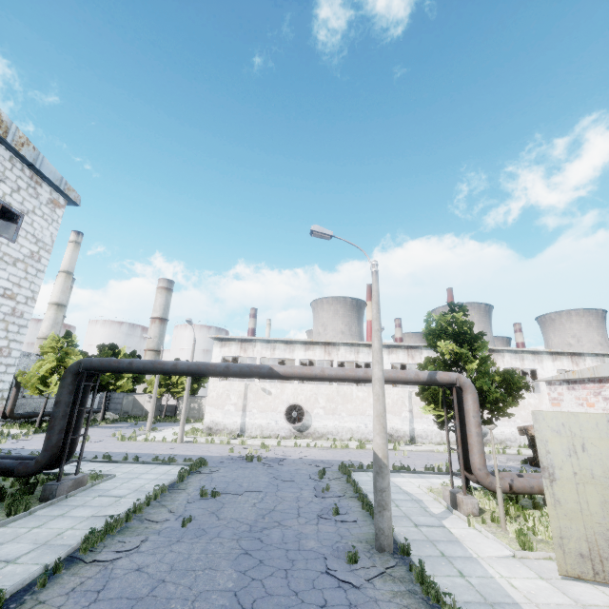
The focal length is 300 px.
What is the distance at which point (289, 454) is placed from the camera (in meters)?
22.4

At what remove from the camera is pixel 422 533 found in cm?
990

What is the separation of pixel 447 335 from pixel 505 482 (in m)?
7.31

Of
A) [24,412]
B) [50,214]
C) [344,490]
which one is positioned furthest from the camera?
[24,412]

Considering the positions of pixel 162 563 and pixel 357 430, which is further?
pixel 357 430

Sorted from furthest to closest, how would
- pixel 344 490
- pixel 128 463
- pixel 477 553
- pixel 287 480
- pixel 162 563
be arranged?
pixel 128 463 > pixel 287 480 > pixel 344 490 > pixel 477 553 > pixel 162 563

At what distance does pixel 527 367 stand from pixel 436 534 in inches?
1196

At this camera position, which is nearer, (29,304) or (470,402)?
(29,304)

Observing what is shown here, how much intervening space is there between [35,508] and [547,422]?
1642 centimetres

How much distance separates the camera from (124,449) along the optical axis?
22016mm

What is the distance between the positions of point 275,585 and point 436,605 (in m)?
3.45

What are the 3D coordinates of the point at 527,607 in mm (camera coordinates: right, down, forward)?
(4723, 6415, 6445)

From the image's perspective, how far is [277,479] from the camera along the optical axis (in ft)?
51.5

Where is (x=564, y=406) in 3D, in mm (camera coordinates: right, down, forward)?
(9028, 3548, 10562)

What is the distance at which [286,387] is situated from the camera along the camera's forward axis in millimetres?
31531

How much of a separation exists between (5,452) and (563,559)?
2823 centimetres

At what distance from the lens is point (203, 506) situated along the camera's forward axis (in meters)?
11.5

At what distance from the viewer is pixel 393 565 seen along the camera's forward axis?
773 centimetres

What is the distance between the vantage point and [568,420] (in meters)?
8.30

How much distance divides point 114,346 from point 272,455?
31.4 meters

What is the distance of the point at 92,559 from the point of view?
757 centimetres

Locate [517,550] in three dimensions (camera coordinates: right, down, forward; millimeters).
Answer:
(6270, 7251, 8977)

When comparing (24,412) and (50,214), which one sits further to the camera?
(24,412)
